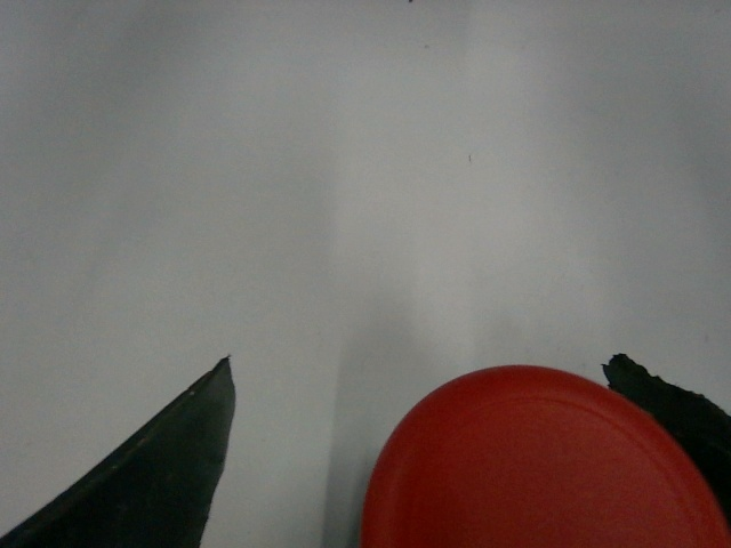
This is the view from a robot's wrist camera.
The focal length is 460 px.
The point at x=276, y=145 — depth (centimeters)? Close to 16.6 centimeters.
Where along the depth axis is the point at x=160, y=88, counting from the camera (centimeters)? 18.2 centimeters or so.
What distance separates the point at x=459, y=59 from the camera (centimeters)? Maybe 18.7 centimeters.
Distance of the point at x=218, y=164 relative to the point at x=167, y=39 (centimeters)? Estimated: 7.9 centimeters.
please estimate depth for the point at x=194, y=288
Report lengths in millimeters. Depth: 138 millimeters.
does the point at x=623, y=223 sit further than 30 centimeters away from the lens no
